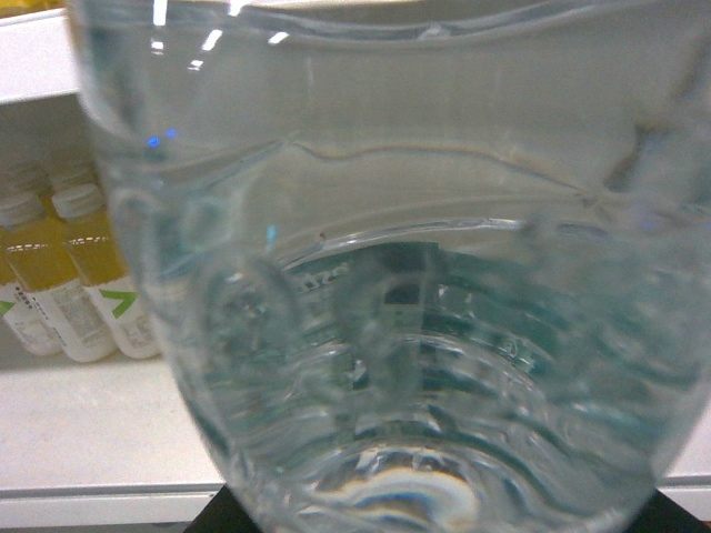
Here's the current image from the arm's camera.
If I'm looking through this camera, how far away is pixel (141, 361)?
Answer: Roughly 461 millimetres
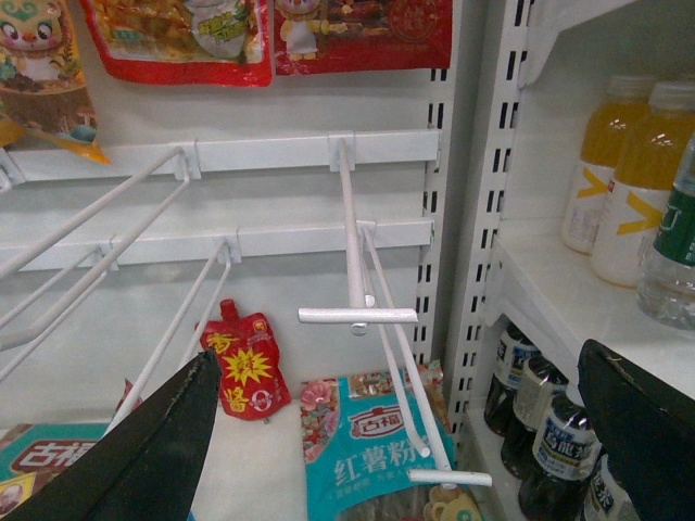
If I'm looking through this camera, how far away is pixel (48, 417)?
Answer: Roughly 588 millimetres
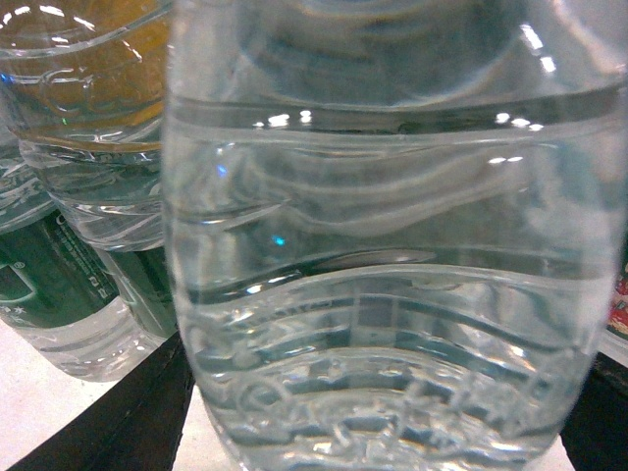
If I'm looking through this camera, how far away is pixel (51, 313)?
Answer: Roughly 161 millimetres
